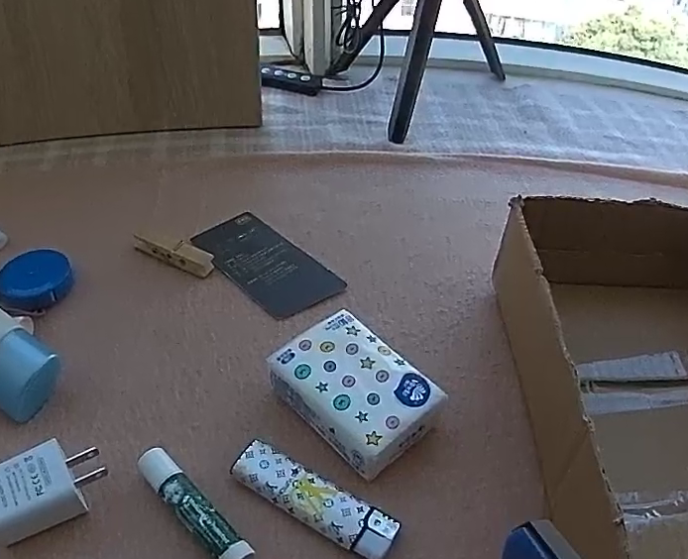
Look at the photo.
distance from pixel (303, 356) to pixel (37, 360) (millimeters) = 136
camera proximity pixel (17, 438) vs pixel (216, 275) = pixel (17, 438)
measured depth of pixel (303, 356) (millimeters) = 297
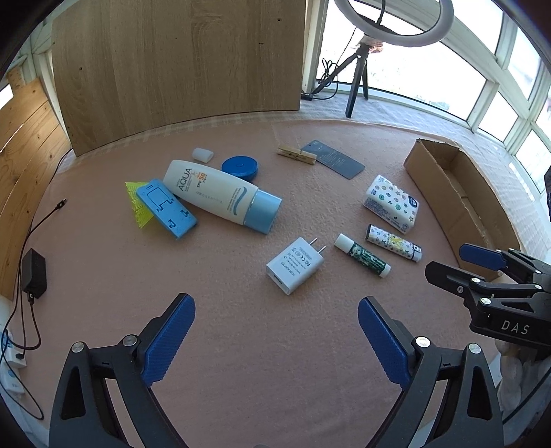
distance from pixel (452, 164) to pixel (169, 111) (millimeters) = 613
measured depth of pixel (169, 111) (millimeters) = 337
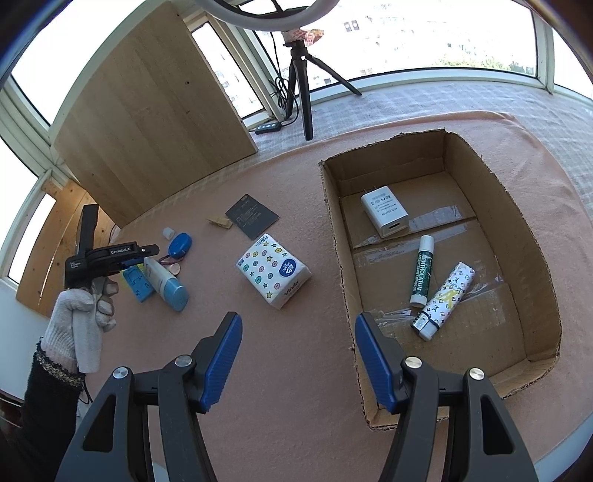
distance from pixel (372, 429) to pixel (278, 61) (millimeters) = 592
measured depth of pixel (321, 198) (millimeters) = 300
